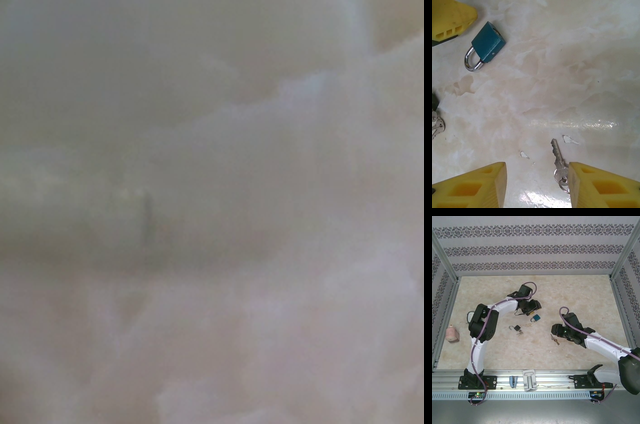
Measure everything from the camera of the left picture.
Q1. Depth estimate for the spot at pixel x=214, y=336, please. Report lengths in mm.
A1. 117 mm

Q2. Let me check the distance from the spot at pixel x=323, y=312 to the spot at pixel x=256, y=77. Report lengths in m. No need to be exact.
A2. 0.05 m

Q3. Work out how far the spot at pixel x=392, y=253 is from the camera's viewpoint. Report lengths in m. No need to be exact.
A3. 0.14 m

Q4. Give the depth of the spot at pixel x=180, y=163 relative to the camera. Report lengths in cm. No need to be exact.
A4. 11 cm

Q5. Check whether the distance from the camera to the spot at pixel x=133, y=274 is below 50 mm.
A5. No

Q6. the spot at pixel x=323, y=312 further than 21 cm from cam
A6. No

